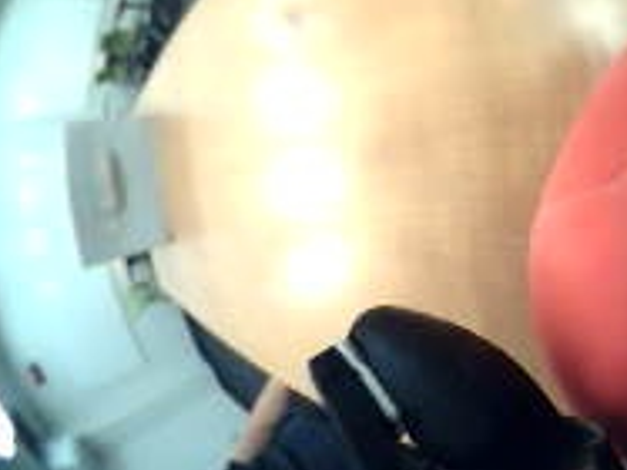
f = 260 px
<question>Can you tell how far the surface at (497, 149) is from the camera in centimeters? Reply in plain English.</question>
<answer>9.2 centimetres or so.</answer>
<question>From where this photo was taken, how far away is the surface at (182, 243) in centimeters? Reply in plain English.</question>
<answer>38.5 centimetres, roughly.</answer>
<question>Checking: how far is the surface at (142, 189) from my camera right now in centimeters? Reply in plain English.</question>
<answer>About 37.9 centimetres from the camera.</answer>
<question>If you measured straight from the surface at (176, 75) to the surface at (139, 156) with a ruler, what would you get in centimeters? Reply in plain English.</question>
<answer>Around 15.4 centimetres.</answer>
